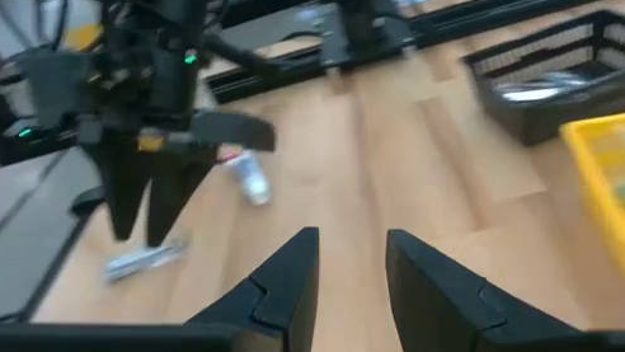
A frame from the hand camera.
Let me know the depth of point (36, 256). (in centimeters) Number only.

196.5

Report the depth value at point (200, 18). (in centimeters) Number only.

29.2

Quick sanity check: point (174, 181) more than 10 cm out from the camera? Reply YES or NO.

YES

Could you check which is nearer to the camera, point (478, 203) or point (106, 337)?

point (106, 337)

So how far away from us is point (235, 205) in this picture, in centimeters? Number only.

42.1

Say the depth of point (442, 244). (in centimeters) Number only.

30.8

